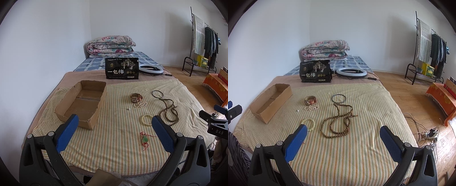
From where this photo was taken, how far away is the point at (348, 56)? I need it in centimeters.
156.6 centimetres
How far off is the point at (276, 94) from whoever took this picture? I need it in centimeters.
45.1 centimetres
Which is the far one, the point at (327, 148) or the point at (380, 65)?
The point at (380, 65)
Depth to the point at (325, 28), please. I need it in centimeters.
125.3 centimetres
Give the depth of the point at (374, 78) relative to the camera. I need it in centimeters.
62.4 centimetres
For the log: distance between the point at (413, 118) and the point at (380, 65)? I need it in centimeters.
137.3 centimetres
